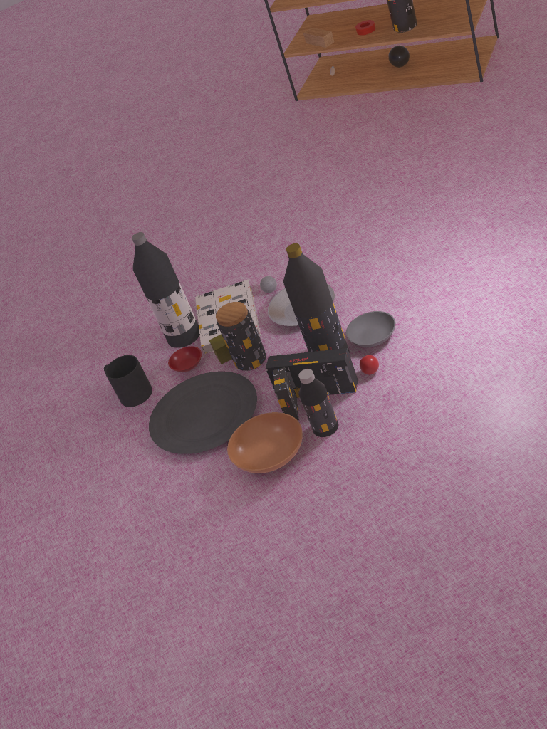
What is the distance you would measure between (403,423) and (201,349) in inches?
23.85

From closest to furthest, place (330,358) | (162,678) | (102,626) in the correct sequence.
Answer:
1. (162,678)
2. (102,626)
3. (330,358)

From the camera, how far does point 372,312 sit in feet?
7.74

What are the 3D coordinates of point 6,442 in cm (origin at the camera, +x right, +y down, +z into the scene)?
(-63.9, 18.6, 245.0)

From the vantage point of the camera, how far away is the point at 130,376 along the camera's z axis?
7.728 feet

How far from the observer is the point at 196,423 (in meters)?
2.29

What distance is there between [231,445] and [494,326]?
2.077 feet

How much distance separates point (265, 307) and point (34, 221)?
1055 millimetres

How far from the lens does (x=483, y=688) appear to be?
1629 millimetres

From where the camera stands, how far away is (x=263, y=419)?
86.45 inches

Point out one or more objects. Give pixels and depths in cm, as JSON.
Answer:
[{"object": "mug", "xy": [128, 380], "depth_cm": 235.8}, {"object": "bowl", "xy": [371, 328], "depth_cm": 235.7}]

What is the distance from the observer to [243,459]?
2.15 metres

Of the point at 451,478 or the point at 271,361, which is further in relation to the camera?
the point at 271,361

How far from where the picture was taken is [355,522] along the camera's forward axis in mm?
1955

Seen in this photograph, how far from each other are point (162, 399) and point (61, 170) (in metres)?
1.37

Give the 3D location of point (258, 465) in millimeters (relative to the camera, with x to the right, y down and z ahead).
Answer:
(-32, 212, 2137)

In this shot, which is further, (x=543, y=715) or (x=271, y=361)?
(x=271, y=361)

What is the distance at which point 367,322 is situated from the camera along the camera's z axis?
7.757 feet
